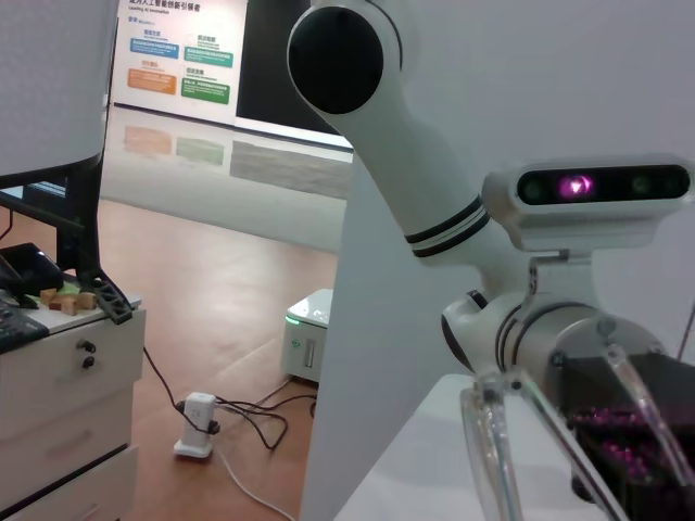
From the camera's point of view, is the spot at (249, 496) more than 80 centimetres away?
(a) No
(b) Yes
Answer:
(b)
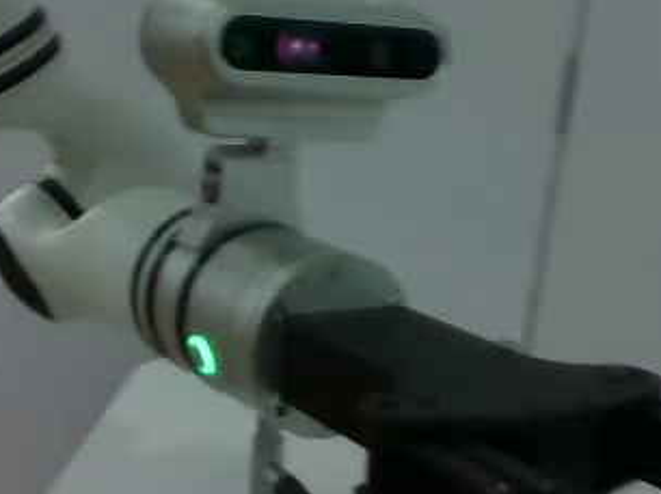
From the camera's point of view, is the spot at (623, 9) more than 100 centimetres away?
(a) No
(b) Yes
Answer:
(a)
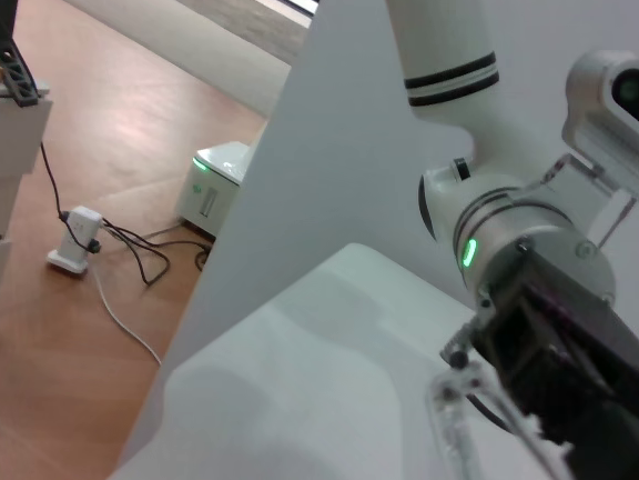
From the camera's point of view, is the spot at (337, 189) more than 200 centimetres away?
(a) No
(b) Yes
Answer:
(a)
